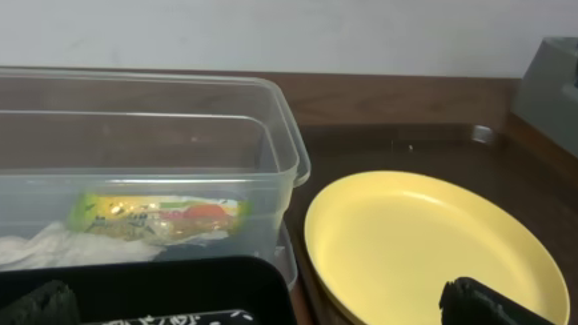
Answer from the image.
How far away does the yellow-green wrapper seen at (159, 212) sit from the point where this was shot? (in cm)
Approximately 28.9 centimeters.
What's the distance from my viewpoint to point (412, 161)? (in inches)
I'd say 17.9 inches.
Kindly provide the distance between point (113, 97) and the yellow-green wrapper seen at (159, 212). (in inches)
It's about 3.9 inches.
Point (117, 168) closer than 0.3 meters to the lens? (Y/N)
N
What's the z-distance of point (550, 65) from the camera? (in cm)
Approximately 54.7 centimeters.
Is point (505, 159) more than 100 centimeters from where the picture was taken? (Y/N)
N
